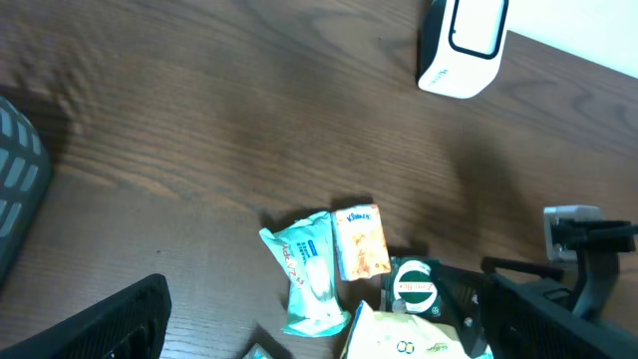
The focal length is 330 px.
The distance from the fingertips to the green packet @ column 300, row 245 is 9 in.
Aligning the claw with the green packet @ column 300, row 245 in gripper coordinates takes 1 in to the left and 5 in down.
